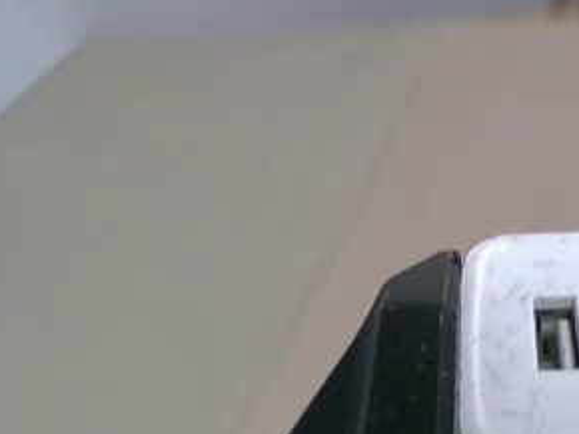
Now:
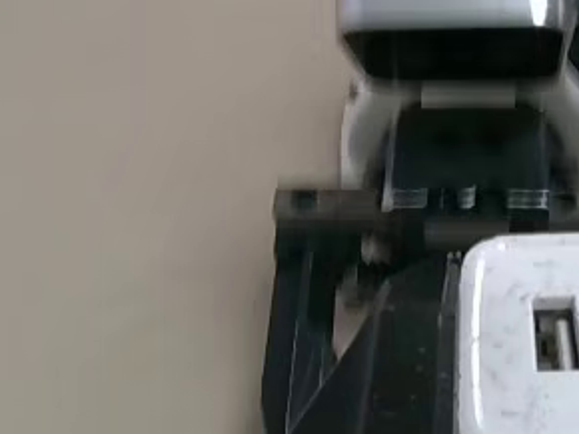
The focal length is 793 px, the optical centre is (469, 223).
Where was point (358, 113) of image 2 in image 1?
out of view
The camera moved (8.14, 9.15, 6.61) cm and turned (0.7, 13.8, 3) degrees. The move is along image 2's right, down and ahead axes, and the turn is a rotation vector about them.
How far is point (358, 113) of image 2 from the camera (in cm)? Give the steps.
In image 1: out of view, so can't triangulate
Depth by eye ≈ 19.6 cm
